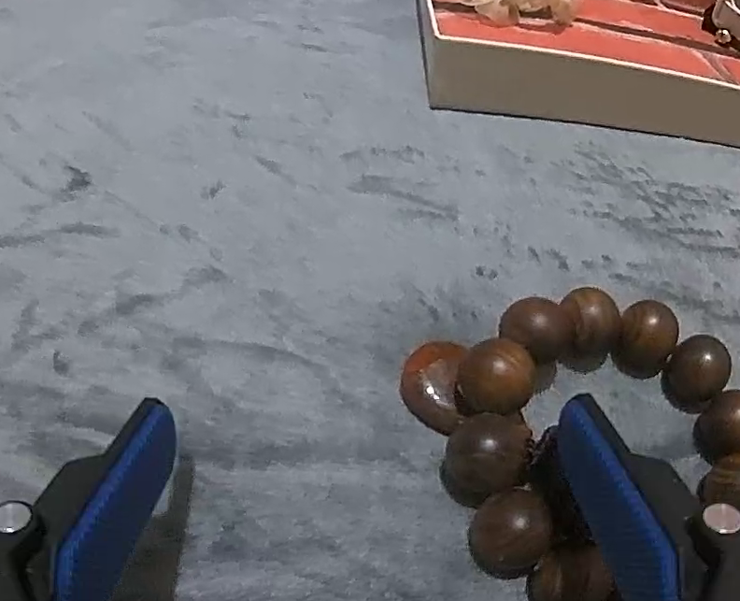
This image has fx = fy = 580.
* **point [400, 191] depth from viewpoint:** 205 mm
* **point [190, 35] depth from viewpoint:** 285 mm
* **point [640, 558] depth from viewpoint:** 75 mm
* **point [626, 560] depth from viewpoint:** 80 mm
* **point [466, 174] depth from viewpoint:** 213 mm
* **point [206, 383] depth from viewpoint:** 151 mm
